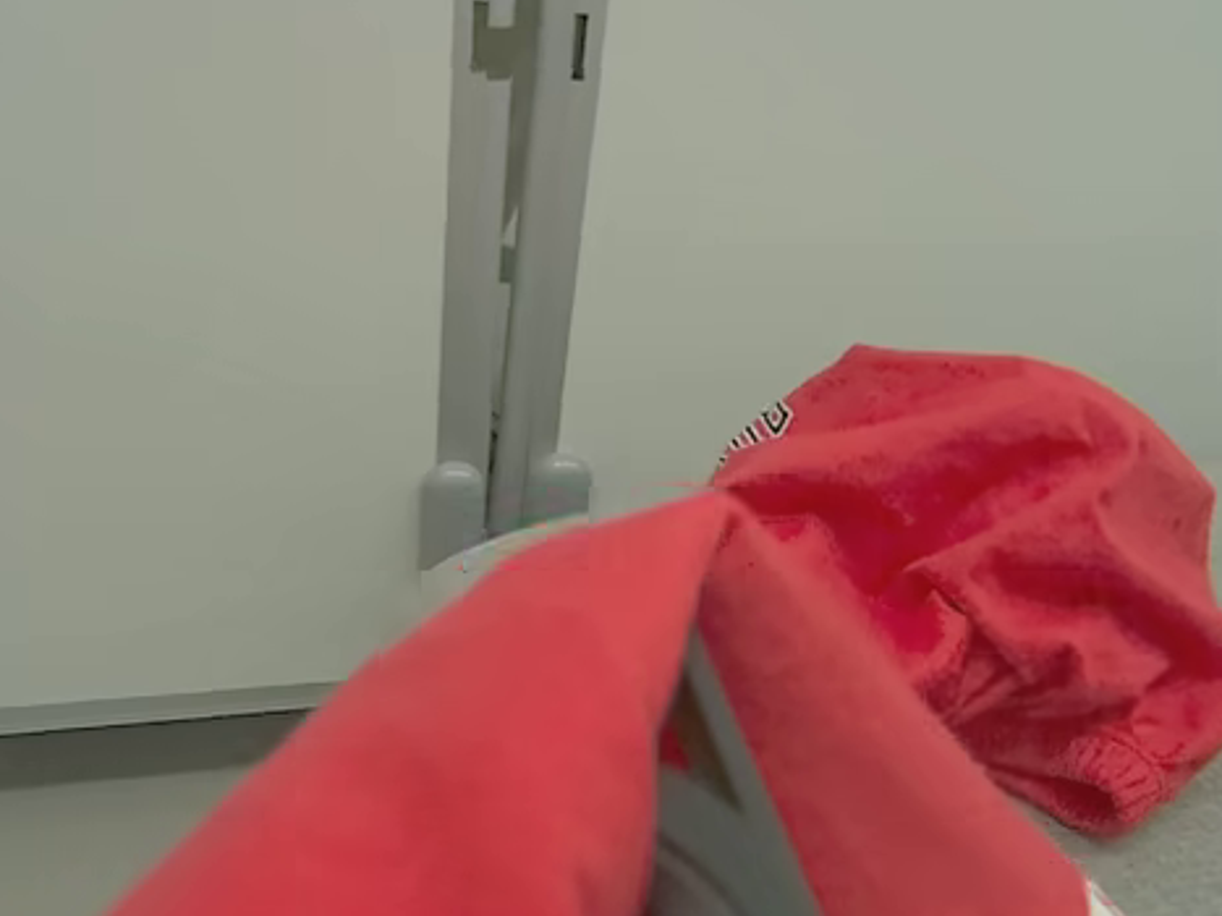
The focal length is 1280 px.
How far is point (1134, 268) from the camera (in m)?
0.850
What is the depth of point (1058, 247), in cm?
82.9
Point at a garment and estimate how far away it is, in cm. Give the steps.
Position in the image: (972, 485)
Opposite edges: (843, 358), (1215, 749)
Size in the image = sqrt((1215 - 843)^2 + (749 - 358)^2) = 540 px
Actual size ≈ 15.3 cm
Depth = focal length * actual size / size in the image = 1280 * 15.3 / 540 = 36.3 cm
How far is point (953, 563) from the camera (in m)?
0.345
